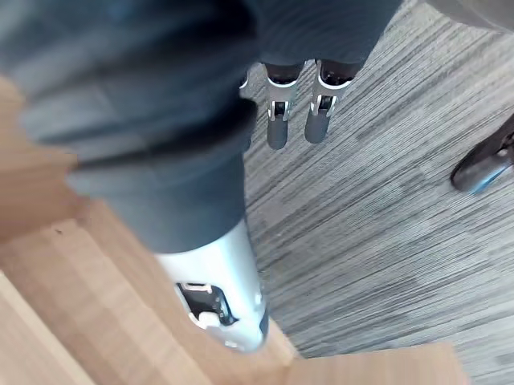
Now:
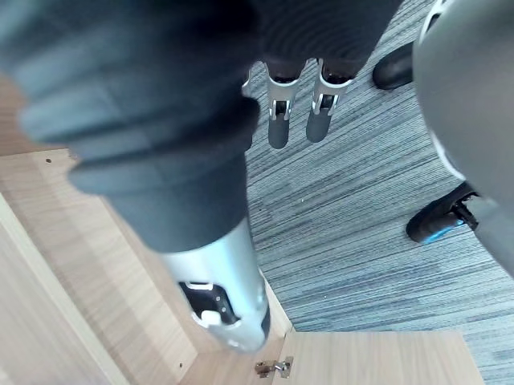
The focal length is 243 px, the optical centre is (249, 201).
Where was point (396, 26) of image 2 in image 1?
hidden
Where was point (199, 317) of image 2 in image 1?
on the gripper
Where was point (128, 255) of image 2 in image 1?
[138, 304]
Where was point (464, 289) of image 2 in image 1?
[449, 298]
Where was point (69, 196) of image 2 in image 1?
[80, 260]
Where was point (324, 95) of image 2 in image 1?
on the gripper
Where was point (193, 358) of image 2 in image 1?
out of view
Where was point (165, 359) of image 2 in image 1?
out of view
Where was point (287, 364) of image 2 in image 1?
out of view
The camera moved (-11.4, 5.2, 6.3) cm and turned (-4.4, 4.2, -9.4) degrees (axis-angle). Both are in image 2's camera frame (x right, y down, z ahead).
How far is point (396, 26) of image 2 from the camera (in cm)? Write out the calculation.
Same point in image 1: hidden, so can't triangulate
Depth ≈ 46.8 cm
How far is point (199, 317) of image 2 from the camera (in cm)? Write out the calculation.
Same point in image 1: it moves with the camera, so can't triangulate
Depth ≈ 6.1 cm
